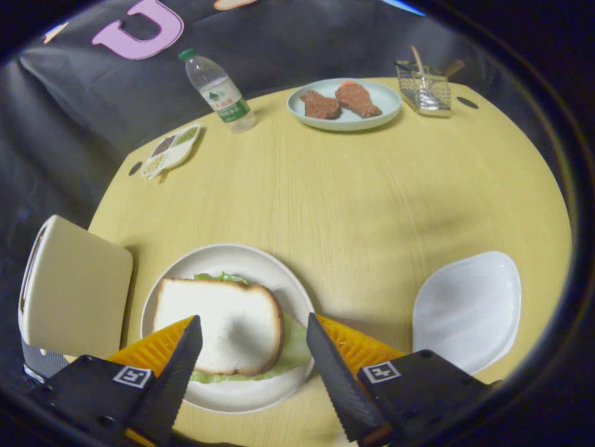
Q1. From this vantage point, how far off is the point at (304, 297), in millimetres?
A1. 176 millimetres

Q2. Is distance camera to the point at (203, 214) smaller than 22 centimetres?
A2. nope

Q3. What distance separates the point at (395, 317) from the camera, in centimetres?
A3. 17.4 centimetres

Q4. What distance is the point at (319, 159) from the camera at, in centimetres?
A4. 31.1 centimetres

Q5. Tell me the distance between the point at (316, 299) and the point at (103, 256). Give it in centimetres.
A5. 29.6 centimetres

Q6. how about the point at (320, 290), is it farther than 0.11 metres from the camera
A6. yep

